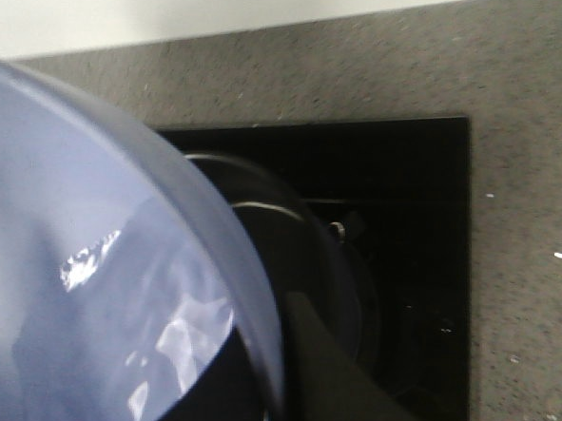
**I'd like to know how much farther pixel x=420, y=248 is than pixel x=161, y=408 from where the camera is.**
Approximately 0.215 metres.

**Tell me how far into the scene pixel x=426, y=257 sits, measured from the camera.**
Approximately 0.348 metres.

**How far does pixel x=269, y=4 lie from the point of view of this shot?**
Approximately 0.413 metres.

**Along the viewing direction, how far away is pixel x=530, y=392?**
Approximately 0.309 metres.

